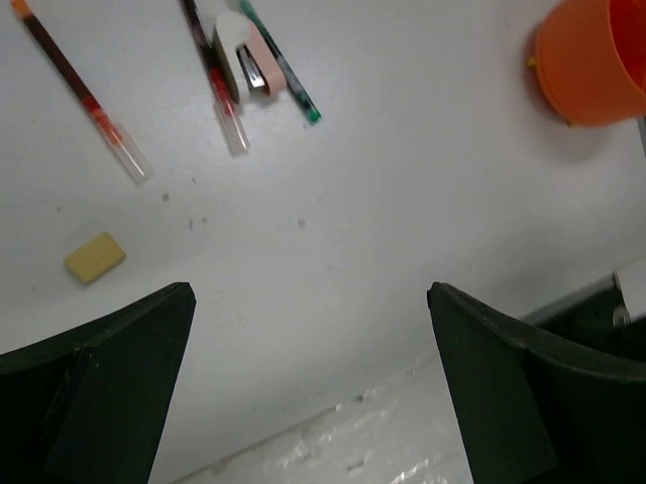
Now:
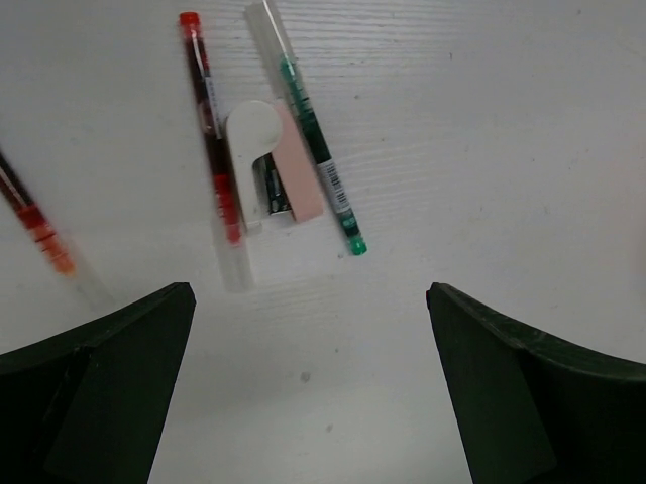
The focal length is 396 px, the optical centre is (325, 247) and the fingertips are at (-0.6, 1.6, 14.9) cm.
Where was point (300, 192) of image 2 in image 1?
[269, 70]
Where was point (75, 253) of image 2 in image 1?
[120, 129]
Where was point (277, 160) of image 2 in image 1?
[250, 48]
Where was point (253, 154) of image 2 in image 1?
[235, 41]
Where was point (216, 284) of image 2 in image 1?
[224, 151]
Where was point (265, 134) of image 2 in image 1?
[240, 29]
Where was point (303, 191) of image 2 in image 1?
[271, 69]
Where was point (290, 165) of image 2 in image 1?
[259, 52]
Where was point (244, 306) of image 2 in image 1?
[246, 166]
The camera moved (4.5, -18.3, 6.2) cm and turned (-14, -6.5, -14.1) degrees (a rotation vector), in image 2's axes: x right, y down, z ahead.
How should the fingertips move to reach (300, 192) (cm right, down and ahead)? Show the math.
In image 1: (269, 70)
Lens distortion: small
Without the rotation = (269, 70) rotated by (14, 6.5, 14.1) degrees = (374, -66)
Disparity in y = -66 - 192 = -258 px
Pixels from centre = -66 - 247 = -313 px
Depth = (focal length × move down - pixels from centre × move ahead) / disparity = (396 × (-18.3) - (-313) × 6.2) / (-258) = (-7246.8 - (-1940.6)) / (-258) = -5306.2 / (-258) = 20.6 cm
Right of the camera = (x - centre x) × depth / focal length = (300 - 325) × 20.6 / 396 = -1.3 cm
Down from the camera = (y - centre y) × depth / focal length = (192 - 247) × 20.6 / 396 = -2.9 cm
From the fingertips = (right, down, depth) - fingertips = (-1.3, -2.9, 20.6) - (-0.6, 1.6, 14.9) = (-0.7, -4.5, 5.7) cm
Between the fingers? no
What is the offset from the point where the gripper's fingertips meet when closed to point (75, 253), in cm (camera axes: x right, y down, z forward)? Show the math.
In image 1: (120, 129)
Lens distortion: small
Without the rotation = (120, 129) rotated by (14, 6.5, 14.1) degrees = (201, -24)
Disparity in y = -24 - 253 = -277 px
Pixels from centre = -24 - 247 = -271 px
Depth = (focal length × move down - pixels from centre × move ahead) / disparity = (396 × (-18.3) - (-271) × 6.2) / (-277) = (-7246.8 - (-1680.2)) / (-277) = -5566.6 / (-277) = 20.1 cm
Right of the camera ≈ -12.9 cm
Down from the camera ≈ 0.3 cm
From the fingertips = (right, down, depth) - fingertips = (-12.9, 0.3, 20.1) - (-0.6, 1.6, 14.9) = (-12.3, -1.3, 5.2) cm
Between the fingers? no
